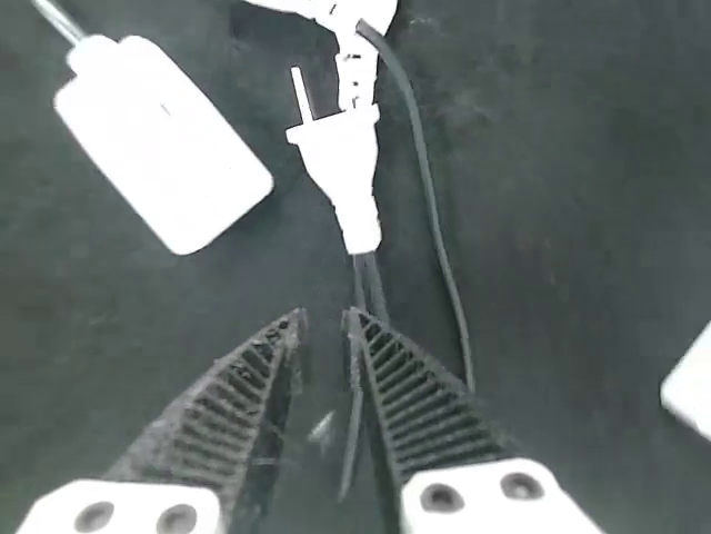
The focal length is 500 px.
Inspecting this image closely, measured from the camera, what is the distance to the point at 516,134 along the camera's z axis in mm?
164

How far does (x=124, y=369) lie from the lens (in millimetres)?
160

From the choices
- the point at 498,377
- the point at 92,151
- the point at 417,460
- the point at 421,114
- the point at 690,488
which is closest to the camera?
the point at 417,460

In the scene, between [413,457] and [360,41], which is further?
[360,41]

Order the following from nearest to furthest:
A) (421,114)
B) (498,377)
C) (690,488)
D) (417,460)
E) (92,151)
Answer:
(417,460), (92,151), (421,114), (498,377), (690,488)

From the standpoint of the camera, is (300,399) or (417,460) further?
(300,399)

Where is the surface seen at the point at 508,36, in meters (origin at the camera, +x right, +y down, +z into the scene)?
(0.049, -0.069, 0.157)

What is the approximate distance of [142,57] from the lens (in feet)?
0.41

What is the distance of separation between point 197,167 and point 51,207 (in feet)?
0.16

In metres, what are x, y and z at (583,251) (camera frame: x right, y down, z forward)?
(0.082, -0.003, 0.177)

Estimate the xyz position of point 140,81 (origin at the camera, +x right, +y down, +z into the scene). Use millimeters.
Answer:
(-52, -45, 127)

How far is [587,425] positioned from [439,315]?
0.08 m

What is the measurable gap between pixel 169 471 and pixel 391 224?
103 millimetres

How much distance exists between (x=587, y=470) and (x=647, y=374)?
0.144ft

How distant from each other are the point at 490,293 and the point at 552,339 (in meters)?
0.03

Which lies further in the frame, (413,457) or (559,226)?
(559,226)

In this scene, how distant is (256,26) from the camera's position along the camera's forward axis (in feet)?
0.47

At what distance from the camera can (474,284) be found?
17.3 cm

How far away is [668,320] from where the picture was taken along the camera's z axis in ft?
0.62

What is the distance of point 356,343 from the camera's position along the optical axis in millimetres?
123

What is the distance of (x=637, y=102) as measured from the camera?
0.17 metres

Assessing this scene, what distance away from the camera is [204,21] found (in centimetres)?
14.3

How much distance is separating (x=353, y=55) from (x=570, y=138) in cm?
7.7
